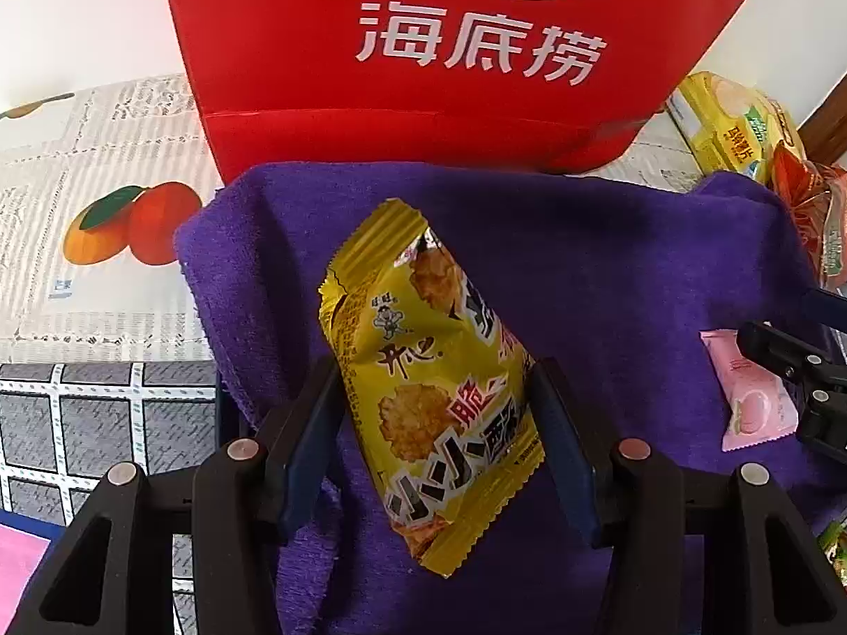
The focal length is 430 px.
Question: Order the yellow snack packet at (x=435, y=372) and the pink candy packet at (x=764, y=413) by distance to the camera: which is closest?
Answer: the yellow snack packet

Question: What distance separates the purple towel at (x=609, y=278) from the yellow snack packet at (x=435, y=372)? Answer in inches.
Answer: approximately 5.4 in

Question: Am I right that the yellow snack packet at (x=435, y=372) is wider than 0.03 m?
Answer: yes

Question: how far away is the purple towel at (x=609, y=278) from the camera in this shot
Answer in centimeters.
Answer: approximately 20.2 cm

